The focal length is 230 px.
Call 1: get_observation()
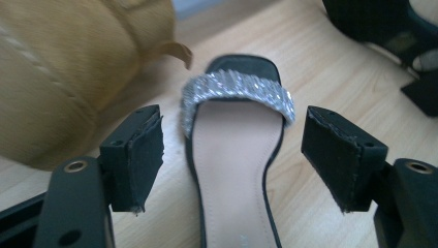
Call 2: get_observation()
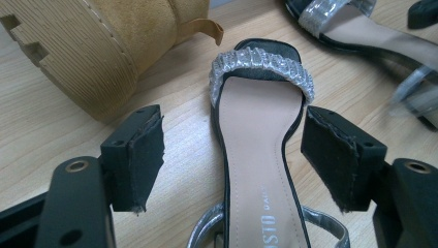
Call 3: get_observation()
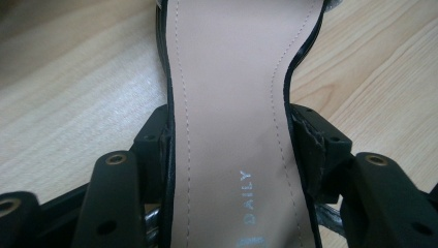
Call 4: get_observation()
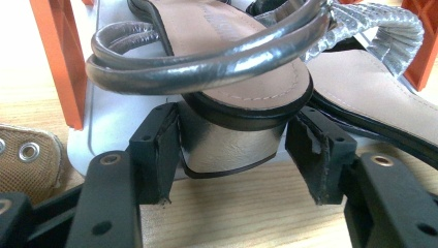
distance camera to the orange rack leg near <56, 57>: 3.9 inches.
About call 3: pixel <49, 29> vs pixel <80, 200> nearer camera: Pixel <80, 200>.
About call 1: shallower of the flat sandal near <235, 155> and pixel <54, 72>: Pixel <54, 72>.
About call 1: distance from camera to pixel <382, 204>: 2.7 inches.
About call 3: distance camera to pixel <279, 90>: 3.7 inches.
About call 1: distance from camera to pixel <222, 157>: 6.8 inches.
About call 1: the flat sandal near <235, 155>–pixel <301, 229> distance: 3.3 inches.
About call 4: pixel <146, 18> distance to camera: 6.3 inches.
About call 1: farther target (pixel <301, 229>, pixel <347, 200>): Pixel <301, 229>.
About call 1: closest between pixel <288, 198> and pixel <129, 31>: Pixel <129, 31>.
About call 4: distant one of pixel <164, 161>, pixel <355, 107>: Pixel <355, 107>.
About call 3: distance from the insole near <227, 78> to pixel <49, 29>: 3.7 inches.
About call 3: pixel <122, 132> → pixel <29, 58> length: 2.2 inches.
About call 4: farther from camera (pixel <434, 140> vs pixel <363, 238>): Pixel <434, 140>.
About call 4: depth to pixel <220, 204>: 4.6 inches.
